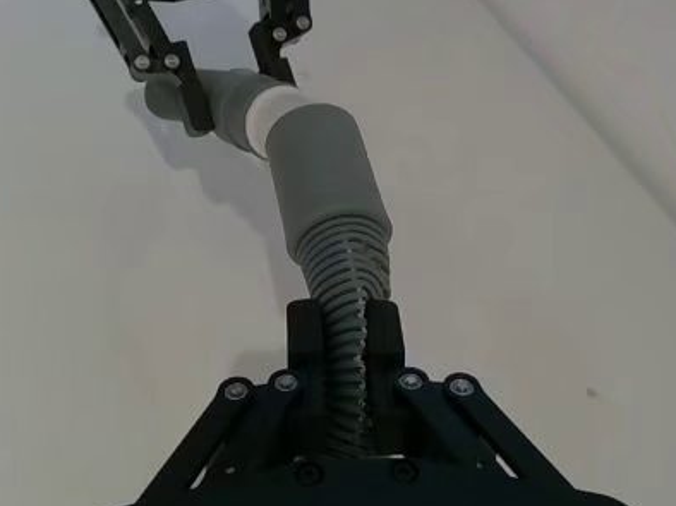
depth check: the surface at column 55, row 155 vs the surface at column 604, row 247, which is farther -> It would be the surface at column 604, row 247.
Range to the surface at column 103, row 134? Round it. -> Approximately 38 centimeters.
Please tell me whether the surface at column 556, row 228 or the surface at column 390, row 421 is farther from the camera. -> The surface at column 556, row 228 is more distant.
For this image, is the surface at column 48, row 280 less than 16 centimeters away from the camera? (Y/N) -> N.
